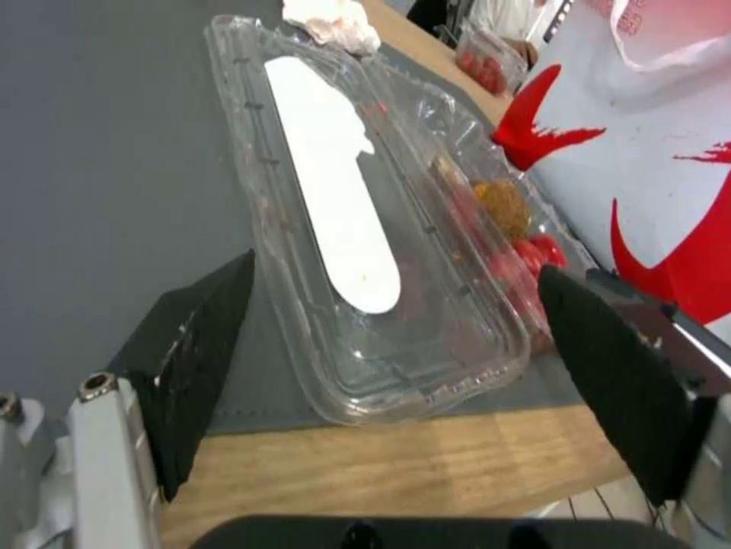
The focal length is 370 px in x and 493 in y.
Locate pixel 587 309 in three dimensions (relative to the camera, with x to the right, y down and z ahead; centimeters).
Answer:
(6.1, 0.7, 10.0)

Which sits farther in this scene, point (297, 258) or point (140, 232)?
point (297, 258)

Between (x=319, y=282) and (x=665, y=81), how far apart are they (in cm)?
30.5

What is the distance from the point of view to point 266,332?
124 millimetres

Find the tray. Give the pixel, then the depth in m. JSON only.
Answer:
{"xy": [358, 251], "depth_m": 0.172}

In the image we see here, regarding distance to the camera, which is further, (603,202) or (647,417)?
(603,202)

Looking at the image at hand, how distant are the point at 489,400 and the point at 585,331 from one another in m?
0.067

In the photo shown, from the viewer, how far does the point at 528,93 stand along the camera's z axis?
413mm

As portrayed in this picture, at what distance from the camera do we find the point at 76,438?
6.4 cm

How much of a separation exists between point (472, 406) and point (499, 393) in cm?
2.1

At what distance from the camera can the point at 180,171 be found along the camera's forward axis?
0.147 meters

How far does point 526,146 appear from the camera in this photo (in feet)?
1.331

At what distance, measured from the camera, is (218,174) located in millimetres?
157

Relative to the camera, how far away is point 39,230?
0.104 meters

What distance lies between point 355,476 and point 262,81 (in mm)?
177

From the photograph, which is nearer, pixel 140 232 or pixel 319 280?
pixel 140 232

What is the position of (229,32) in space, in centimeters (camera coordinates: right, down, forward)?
(-8.4, -11.6, 23.2)

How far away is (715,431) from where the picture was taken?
0.229 feet
